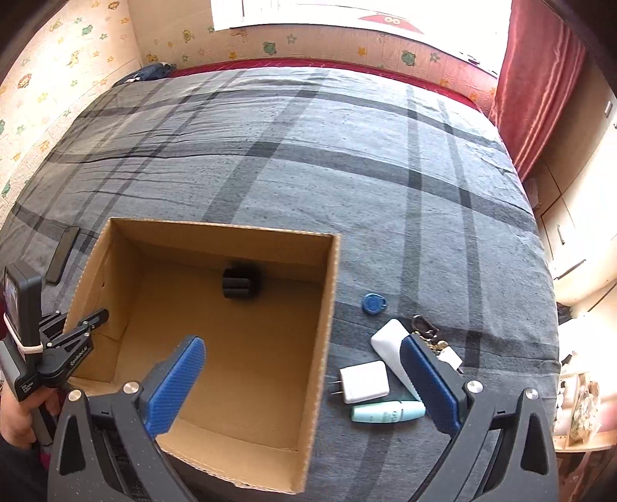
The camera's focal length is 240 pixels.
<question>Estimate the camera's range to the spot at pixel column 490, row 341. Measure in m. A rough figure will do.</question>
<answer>Approx. 0.26 m</answer>
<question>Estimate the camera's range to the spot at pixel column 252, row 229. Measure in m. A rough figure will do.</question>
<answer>Approx. 0.22 m</answer>
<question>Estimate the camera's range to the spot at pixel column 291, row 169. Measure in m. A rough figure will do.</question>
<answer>Approx. 0.41 m</answer>
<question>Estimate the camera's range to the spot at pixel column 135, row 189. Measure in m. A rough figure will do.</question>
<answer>Approx. 0.42 m</answer>
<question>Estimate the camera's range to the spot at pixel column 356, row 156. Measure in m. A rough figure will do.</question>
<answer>Approx. 0.43 m</answer>
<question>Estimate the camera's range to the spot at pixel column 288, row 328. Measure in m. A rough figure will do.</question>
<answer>Approx. 0.28 m</answer>
